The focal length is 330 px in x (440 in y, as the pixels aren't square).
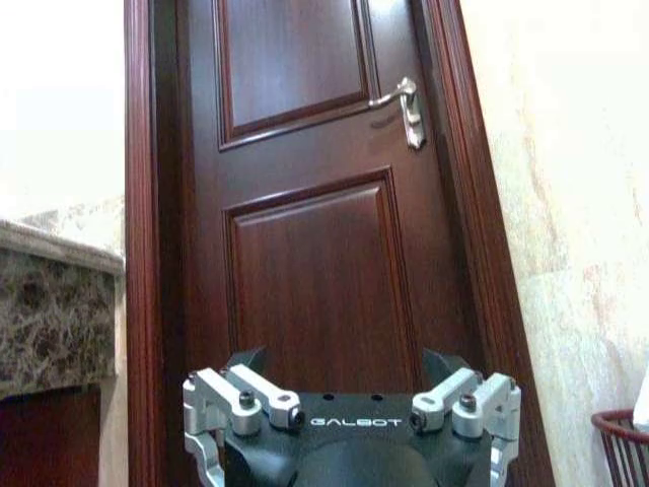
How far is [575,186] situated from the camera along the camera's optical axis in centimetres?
66.9

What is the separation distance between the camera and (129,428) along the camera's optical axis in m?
0.727

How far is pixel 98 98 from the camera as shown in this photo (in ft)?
2.924

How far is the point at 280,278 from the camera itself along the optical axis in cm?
84.3

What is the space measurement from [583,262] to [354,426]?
714 mm

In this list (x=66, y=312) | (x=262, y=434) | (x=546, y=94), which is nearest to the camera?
(x=262, y=434)

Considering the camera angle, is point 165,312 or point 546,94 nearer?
point 546,94

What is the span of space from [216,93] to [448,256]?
0.716m

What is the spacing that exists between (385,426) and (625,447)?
25.96 inches

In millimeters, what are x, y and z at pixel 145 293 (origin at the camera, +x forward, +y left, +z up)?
(768, 428, -79)

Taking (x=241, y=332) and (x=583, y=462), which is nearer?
(x=583, y=462)

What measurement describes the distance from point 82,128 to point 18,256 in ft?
1.385

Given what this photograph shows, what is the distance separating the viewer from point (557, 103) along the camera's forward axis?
27.52 inches

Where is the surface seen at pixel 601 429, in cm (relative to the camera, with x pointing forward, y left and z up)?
(57.5, -47.4, -23.7)

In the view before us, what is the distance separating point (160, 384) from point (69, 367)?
17.4cm

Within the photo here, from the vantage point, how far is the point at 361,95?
0.877 meters

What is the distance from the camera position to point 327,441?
122mm

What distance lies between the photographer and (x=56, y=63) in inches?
36.72

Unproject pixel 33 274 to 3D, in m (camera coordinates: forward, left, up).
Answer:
(0.590, 0.529, -0.035)

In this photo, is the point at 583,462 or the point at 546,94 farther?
the point at 546,94

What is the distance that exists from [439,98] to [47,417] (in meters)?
0.949

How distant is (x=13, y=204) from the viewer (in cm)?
87.8

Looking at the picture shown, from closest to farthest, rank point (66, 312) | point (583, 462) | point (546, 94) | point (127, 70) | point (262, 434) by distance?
point (262, 434) < point (583, 462) < point (66, 312) < point (546, 94) < point (127, 70)
